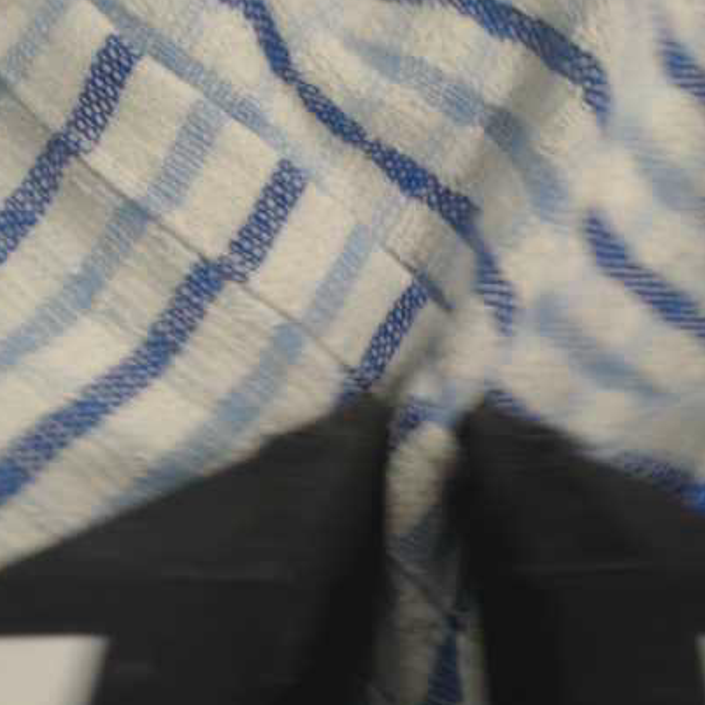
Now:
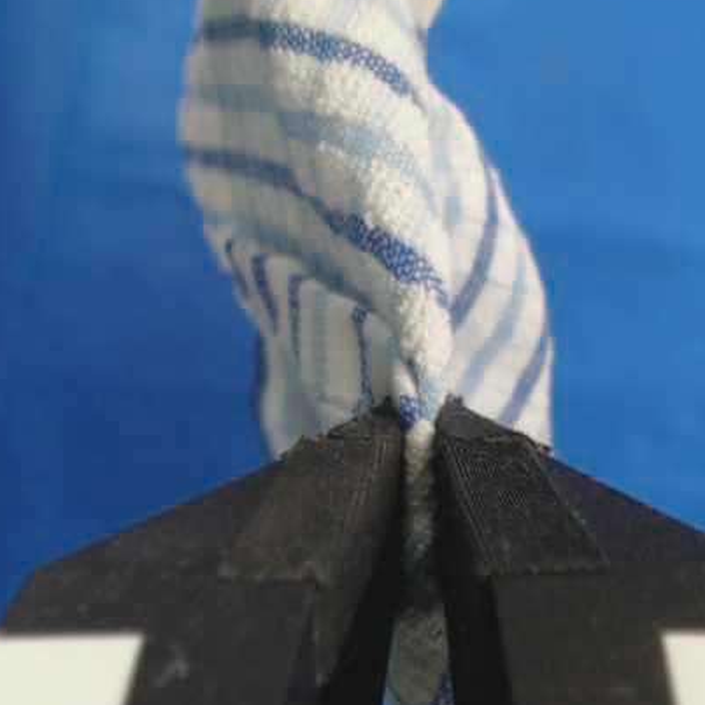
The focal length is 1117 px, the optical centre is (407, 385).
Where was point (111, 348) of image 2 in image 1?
out of view
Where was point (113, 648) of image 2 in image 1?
on the gripper
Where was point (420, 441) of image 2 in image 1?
moved
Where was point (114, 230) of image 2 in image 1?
out of view
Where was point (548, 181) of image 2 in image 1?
out of view
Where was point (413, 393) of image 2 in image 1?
moved
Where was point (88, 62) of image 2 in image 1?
out of view
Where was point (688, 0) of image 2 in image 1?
out of view
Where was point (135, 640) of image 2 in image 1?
on the gripper
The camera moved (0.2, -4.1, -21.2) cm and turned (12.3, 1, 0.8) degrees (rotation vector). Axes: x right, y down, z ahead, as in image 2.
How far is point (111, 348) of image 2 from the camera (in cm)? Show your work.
In image 1: out of view, so can't triangulate
Depth ≈ 39.4 cm
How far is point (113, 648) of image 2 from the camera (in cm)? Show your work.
In image 1: it moves with the camera, so can't triangulate
Depth ≈ 8.0 cm
